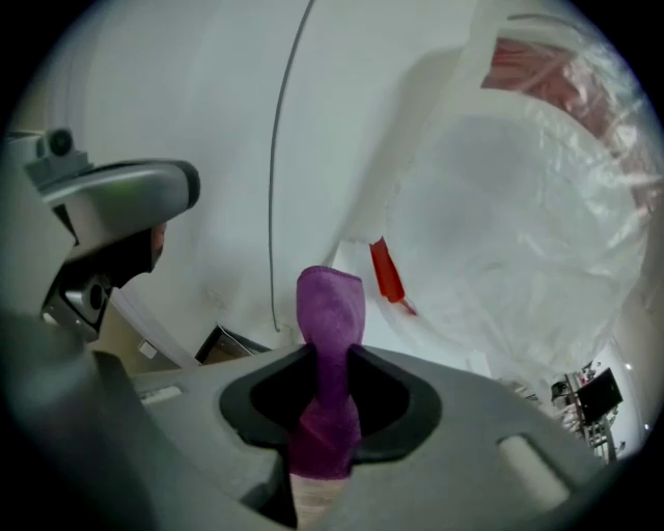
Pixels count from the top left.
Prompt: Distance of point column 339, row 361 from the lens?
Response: 79 mm

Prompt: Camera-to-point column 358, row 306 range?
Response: 106 mm

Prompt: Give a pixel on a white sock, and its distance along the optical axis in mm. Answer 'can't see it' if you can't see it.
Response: can't see it

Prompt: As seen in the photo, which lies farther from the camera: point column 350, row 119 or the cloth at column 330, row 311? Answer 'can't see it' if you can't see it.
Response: point column 350, row 119

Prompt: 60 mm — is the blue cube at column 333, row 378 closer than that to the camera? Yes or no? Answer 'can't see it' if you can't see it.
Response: can't see it

